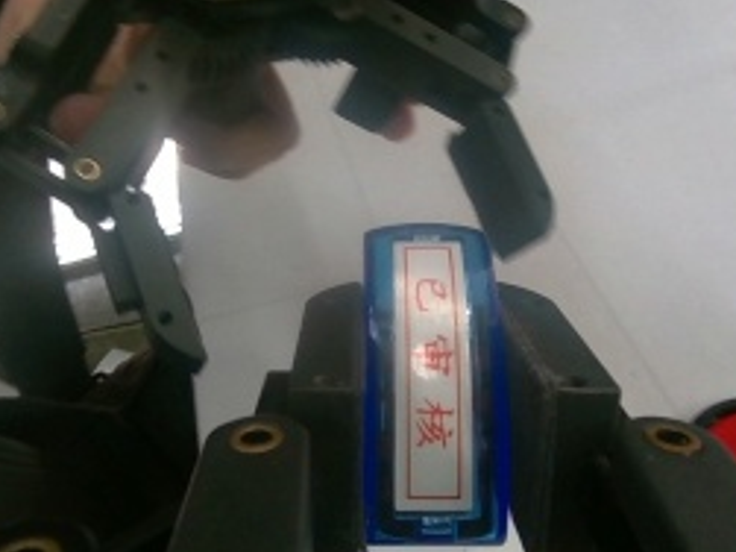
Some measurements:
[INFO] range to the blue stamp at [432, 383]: 8.8 centimeters
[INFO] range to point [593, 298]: 30.9 centimeters
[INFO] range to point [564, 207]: 35.2 centimeters
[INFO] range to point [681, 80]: 41.4 centimeters
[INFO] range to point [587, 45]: 45.2 centimeters
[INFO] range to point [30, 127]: 13.8 centimeters
